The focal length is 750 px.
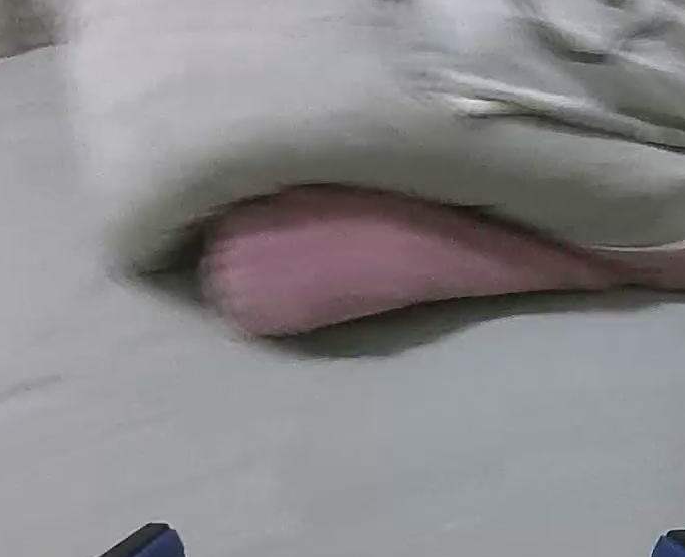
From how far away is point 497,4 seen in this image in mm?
435

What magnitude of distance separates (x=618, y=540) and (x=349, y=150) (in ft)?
0.841

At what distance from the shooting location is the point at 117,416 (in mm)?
413

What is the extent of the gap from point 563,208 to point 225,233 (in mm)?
215

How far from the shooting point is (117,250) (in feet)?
1.776

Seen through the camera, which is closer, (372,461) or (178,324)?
(372,461)

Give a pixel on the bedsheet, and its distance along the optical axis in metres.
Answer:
(8, 366), 0.457 metres

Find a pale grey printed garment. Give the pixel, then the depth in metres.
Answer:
(552,5), 0.447 metres

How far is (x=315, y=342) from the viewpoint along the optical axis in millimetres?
466

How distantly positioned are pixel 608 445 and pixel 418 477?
105mm

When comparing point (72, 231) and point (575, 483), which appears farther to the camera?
point (72, 231)

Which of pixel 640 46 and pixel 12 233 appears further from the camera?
pixel 12 233

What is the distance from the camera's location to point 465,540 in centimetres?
32.7

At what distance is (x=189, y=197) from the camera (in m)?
0.465

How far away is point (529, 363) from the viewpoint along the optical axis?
0.442 meters

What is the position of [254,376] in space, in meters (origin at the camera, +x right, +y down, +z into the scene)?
(-0.052, 0.058, 0.443)

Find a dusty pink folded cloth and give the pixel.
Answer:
(410,265)

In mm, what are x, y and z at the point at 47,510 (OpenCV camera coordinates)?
(-153, 114, 350)

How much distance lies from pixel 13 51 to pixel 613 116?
2079 millimetres

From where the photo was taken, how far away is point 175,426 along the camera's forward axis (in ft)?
1.326
